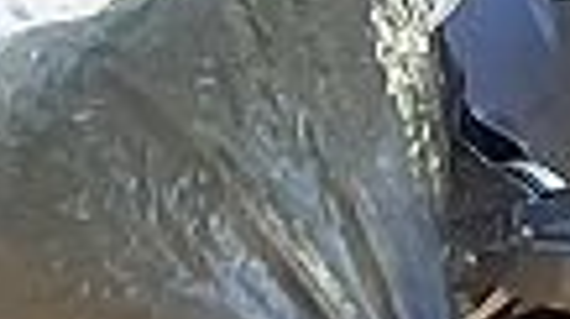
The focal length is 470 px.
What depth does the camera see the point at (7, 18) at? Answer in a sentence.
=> From the viewpoint of this photo, the point at (7, 18) is 26.7 inches away.
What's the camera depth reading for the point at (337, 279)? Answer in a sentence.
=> The z-distance from the camera to the point at (337, 279) is 4.7 inches.
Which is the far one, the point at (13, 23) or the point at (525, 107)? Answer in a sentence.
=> Of the point at (13, 23) and the point at (525, 107), the one with the larger depth is the point at (13, 23).
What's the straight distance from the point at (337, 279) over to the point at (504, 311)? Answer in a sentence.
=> Measured point to point, the point at (337, 279) and the point at (504, 311) are 7.5 inches apart.
